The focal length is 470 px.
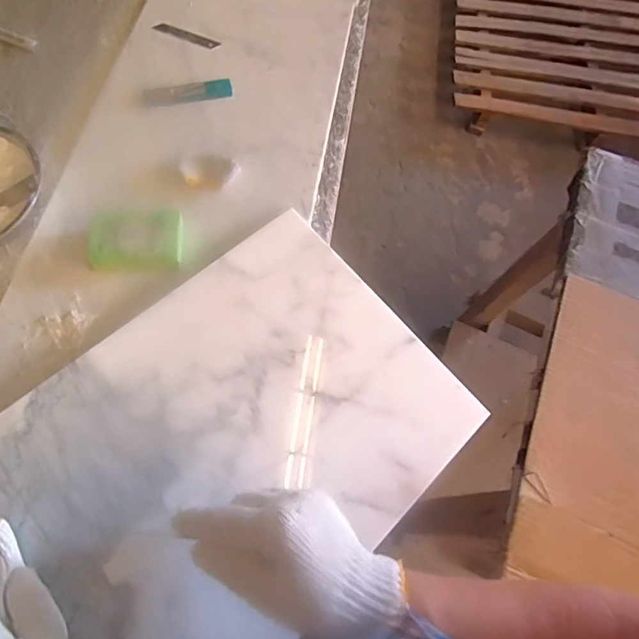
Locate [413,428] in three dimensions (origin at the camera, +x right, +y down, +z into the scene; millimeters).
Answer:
(90, 106, 493)

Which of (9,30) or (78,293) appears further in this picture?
(9,30)

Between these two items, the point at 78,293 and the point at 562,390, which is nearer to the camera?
the point at 78,293

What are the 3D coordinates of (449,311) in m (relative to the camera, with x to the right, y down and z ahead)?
(0.348, -0.027, 1.333)

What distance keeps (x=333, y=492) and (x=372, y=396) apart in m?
0.099

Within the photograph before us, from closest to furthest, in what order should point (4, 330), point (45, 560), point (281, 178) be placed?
point (45, 560) → point (4, 330) → point (281, 178)

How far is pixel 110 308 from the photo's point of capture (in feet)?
1.556

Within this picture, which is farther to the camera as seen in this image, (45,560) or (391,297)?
(391,297)

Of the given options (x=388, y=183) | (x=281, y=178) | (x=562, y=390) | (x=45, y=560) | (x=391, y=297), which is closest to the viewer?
(x=45, y=560)

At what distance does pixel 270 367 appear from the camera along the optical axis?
468mm

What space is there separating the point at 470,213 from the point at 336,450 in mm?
1225

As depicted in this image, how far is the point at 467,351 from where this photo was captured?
1.089m

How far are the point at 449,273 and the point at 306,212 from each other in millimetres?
921

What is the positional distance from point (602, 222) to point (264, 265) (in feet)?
1.826

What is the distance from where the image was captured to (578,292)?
2.271 ft

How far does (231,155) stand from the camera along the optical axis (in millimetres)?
541

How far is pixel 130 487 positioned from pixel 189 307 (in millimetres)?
170

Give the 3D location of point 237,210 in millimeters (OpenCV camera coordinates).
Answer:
(-94, -124, 523)

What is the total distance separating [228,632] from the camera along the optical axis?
1.308 ft

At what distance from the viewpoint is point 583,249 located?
73.4cm

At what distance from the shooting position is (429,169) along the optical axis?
1551mm

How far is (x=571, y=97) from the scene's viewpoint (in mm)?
1604

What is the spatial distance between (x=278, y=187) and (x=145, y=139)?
170mm
